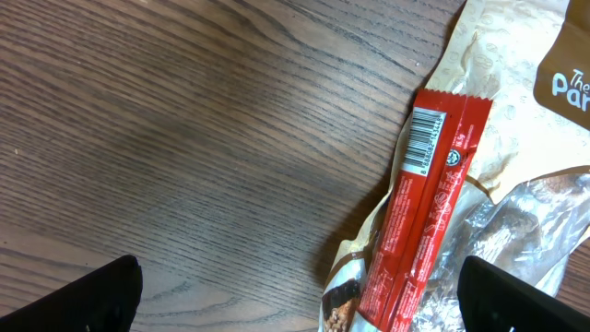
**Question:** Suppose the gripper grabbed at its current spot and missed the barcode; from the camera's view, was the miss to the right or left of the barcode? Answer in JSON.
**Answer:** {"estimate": "left"}

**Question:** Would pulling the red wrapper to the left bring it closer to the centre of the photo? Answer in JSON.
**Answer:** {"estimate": "yes"}

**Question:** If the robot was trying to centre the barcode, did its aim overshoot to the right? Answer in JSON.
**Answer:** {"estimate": "no"}

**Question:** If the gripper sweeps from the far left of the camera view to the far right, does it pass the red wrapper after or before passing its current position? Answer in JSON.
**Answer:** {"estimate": "after"}

